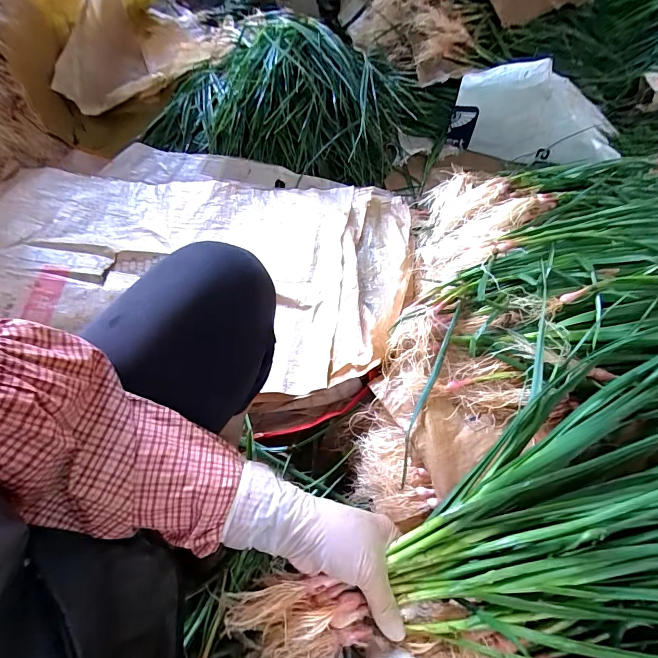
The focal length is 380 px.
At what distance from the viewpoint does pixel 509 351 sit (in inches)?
19.59

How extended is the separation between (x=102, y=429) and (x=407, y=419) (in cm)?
34.3

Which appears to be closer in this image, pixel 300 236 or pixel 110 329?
pixel 110 329

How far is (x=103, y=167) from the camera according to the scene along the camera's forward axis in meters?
0.958

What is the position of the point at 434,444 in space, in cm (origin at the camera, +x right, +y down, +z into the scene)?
(12.9, 14.0, 46.4)

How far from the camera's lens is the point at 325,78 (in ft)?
3.022

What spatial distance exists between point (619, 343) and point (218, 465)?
495mm

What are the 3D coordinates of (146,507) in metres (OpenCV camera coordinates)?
(-0.140, 0.137, 0.293)

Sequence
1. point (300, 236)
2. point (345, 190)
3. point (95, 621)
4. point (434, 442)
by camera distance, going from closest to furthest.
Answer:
point (95, 621) < point (434, 442) < point (300, 236) < point (345, 190)

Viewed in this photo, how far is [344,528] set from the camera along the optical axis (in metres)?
0.314

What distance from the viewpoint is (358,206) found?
2.911 feet

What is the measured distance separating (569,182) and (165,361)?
817 millimetres

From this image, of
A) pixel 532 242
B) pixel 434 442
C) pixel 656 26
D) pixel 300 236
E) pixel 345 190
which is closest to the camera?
pixel 434 442

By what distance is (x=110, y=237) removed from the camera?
0.825 meters

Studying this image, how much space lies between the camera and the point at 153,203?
889mm

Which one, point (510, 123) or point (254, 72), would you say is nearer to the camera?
point (254, 72)

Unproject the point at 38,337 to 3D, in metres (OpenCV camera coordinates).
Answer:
(-0.204, 0.006, 0.269)

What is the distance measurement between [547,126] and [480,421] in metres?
0.968

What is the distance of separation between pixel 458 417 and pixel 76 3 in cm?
120.0

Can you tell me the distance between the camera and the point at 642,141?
42.90 inches

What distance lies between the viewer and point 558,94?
1036 millimetres

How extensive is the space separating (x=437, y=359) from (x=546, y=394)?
5.14 inches

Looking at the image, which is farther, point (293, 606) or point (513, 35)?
point (513, 35)
